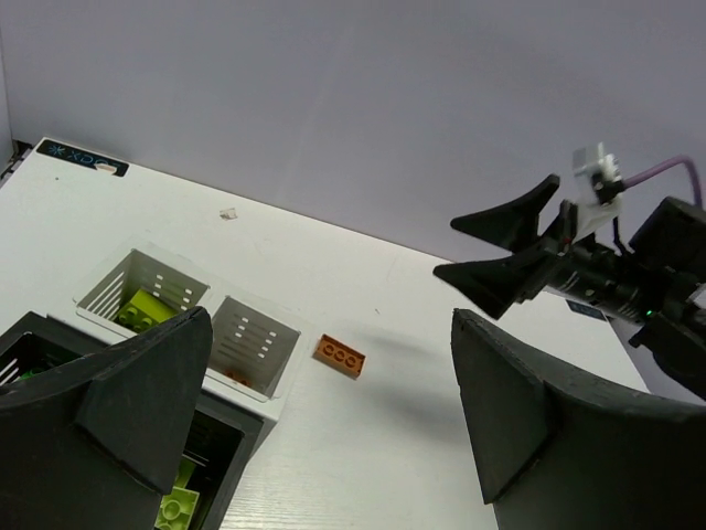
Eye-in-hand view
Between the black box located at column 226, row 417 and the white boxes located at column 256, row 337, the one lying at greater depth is the white boxes.
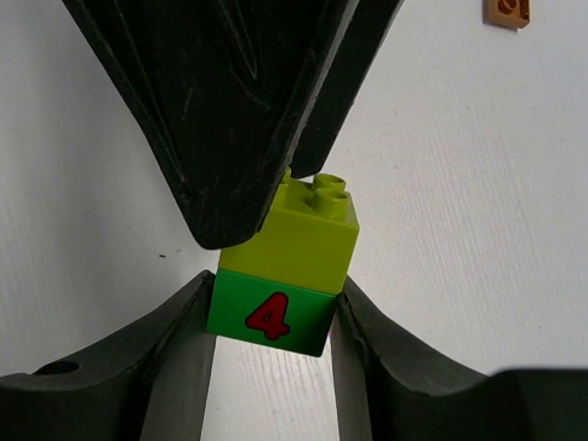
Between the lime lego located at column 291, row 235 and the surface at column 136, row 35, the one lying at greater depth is the lime lego located at column 291, row 235.
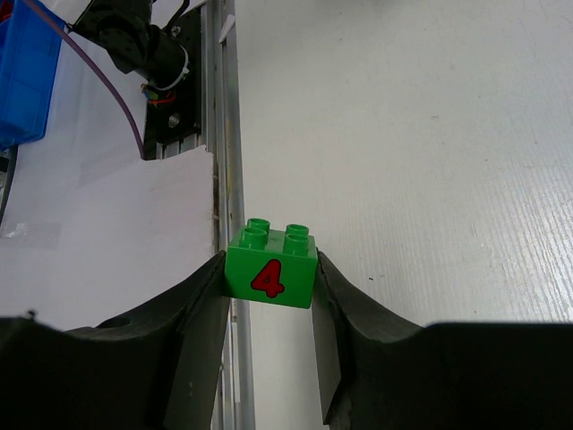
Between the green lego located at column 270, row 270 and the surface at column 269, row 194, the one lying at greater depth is the surface at column 269, row 194.
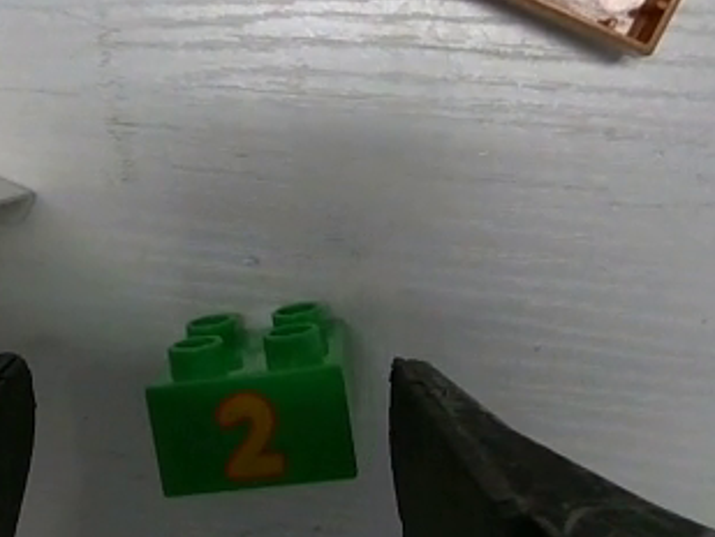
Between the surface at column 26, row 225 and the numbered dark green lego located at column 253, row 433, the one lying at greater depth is the surface at column 26, row 225.
